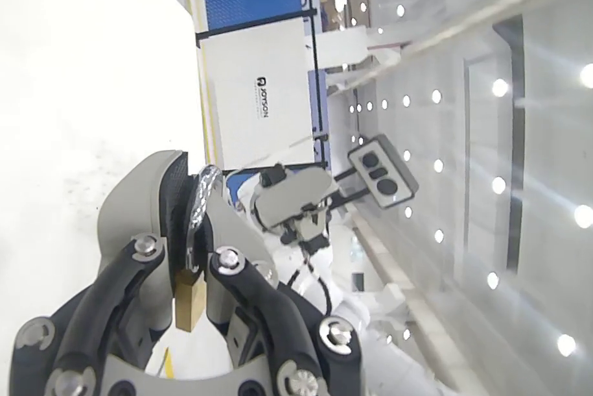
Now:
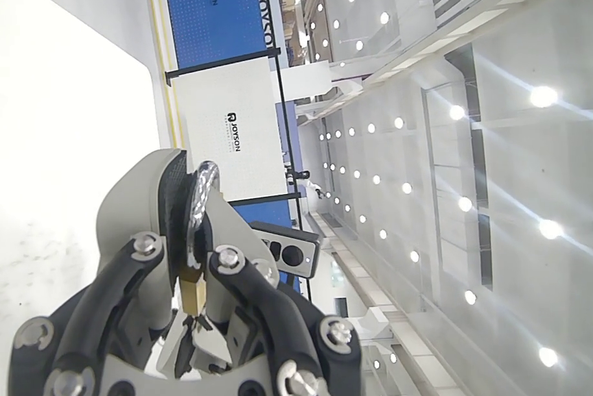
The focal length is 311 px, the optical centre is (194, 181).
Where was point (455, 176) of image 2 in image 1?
[491, 156]
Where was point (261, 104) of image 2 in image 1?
[292, 70]
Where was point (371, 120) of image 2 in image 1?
[407, 92]
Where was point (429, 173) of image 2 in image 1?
[463, 150]
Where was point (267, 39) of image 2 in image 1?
[302, 1]
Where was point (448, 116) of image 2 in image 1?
[490, 92]
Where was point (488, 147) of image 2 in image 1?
[530, 126]
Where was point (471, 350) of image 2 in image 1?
[487, 331]
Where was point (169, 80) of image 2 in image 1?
[199, 41]
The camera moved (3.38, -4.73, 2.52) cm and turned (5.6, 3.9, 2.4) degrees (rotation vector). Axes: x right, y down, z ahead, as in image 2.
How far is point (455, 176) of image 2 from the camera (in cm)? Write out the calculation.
Same point in image 1: (491, 156)
Lens distortion: too large to triangulate
Depth ≈ 510.3 cm
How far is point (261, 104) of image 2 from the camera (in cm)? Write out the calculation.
Same point in image 1: (292, 70)
Lens distortion: small
With the camera's turn undone = (292, 70) rotated by (-5.6, -3.9, -2.4) degrees = (263, 102)
Disparity in x = 263 - 261 = 2 px, too small to triangulate
Depth ≈ 318.5 cm
